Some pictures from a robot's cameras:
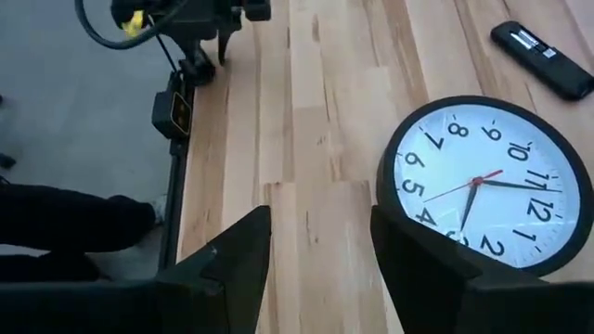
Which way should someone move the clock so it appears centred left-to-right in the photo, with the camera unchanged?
Left.
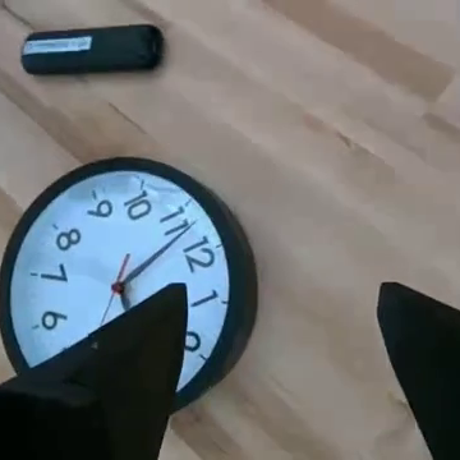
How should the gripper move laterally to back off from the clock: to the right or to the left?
Right.
